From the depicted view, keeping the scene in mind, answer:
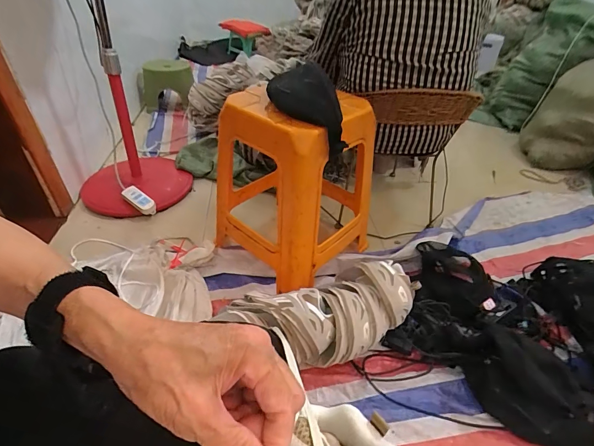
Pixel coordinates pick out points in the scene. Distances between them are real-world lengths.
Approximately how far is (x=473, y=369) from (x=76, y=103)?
1.443m

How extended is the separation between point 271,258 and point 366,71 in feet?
1.794

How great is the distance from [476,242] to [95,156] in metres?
1.384

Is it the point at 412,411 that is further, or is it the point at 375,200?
the point at 375,200

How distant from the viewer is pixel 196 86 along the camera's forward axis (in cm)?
135.7

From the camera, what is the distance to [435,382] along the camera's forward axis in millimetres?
752

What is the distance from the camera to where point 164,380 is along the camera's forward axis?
0.186m

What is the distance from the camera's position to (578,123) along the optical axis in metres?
1.519

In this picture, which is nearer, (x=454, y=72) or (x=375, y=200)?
(x=454, y=72)

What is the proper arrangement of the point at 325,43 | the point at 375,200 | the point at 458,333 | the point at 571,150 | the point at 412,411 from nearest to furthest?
the point at 412,411 → the point at 458,333 → the point at 325,43 → the point at 375,200 → the point at 571,150

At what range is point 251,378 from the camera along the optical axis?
0.204 m

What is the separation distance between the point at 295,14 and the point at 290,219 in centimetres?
188.0

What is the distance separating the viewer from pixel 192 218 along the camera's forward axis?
1.149m

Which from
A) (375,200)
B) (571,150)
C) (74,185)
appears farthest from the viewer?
(571,150)

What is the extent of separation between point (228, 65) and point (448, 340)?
4.320 feet

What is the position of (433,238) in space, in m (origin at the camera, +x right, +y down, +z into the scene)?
(0.417, 0.046, 1.017)

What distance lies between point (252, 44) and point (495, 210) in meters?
1.761

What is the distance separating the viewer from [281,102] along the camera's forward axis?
730 mm

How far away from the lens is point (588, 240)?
1157 mm

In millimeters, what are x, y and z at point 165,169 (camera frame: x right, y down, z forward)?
(-519, -210, 1308)

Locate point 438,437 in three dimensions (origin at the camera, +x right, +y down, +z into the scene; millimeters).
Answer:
(284, 430, 667)

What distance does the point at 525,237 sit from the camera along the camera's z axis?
1.175 meters
